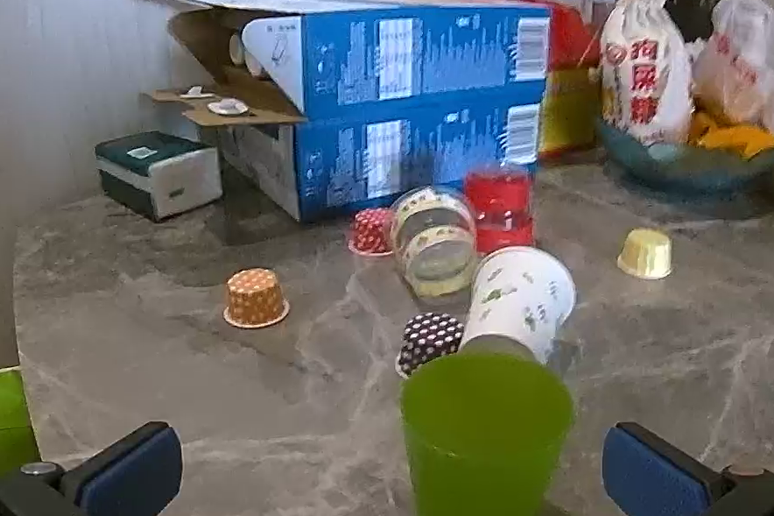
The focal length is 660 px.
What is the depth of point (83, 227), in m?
0.672
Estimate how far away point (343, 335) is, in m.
0.480
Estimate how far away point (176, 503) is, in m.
0.332
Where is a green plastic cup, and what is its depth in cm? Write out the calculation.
Pixel: (485, 418)
Edge pixels: (408, 458), (558, 458)
Apparent size = 558 - 408 = 150 px
Real size ~ 6.3 cm
Depth = focal length * real size / apparent size = 660 * 6.3 / 150 = 27.7 cm
